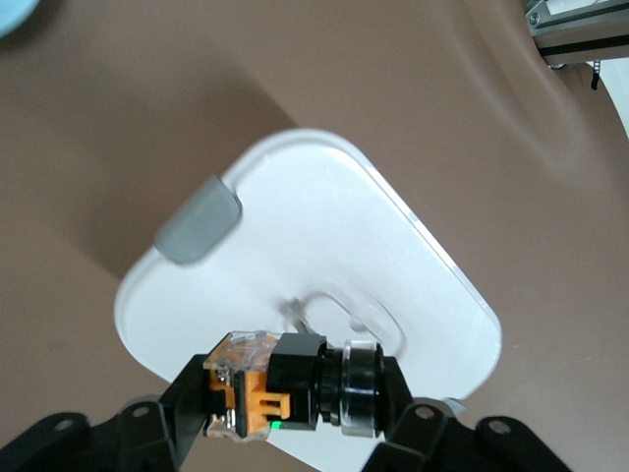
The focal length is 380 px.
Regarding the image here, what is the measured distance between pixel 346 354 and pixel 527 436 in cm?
6.1

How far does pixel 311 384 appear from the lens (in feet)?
0.423

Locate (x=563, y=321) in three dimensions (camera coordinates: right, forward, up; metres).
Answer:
(0.397, 0.609, -0.130)

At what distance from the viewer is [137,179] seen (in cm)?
39.2

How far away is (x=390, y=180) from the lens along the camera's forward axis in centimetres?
45.7

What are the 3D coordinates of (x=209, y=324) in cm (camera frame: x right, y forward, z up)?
(-8.4, 29.6, -6.6)

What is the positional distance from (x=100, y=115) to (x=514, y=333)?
62.6 centimetres

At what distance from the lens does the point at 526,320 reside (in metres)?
0.589

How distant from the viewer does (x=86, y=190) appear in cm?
38.4

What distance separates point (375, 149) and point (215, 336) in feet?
0.892

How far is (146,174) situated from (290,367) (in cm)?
32.9

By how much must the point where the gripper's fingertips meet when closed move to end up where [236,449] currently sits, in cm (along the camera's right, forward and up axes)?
(-10.6, 37.8, -23.8)

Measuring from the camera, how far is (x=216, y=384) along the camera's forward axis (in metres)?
0.136

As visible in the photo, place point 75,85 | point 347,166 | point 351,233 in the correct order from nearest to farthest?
point 347,166 < point 351,233 < point 75,85

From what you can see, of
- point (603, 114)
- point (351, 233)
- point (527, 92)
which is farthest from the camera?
point (603, 114)

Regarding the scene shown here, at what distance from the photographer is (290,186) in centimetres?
27.2

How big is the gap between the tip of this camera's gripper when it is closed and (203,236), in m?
0.139

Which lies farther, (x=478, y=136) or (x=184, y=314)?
(x=478, y=136)

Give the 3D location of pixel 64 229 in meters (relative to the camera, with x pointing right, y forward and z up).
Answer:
(-0.263, 0.392, 0.011)

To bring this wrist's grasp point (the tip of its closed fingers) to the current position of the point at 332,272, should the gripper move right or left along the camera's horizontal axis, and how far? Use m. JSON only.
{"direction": "right", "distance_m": 0.022}

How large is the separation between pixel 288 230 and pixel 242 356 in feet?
0.494

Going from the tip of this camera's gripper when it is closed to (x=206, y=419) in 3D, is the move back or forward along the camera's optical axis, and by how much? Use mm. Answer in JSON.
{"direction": "back", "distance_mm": 20}

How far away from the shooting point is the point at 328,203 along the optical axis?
28.3 cm

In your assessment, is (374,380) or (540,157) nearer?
(374,380)

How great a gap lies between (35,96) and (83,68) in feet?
0.166

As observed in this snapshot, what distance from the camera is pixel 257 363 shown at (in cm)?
13.7
